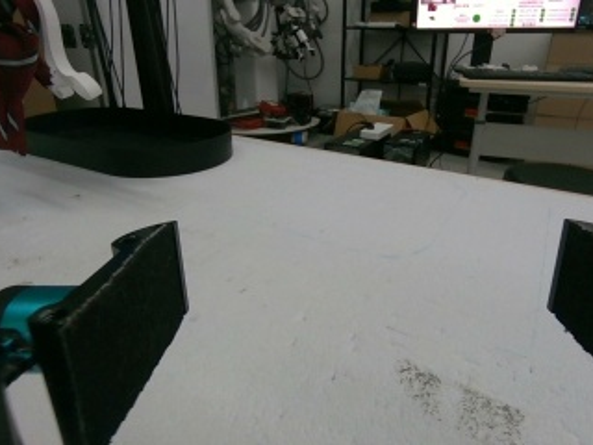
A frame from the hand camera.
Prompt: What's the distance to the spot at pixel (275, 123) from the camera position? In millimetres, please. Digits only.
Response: 2259

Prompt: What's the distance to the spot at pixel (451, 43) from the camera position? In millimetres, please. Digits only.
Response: 2916

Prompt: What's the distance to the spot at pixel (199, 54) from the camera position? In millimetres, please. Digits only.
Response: 2169

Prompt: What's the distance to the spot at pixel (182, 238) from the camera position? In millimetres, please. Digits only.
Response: 294

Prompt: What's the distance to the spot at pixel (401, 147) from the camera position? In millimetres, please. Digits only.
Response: 1742

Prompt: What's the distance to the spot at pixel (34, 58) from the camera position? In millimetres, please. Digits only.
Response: 307

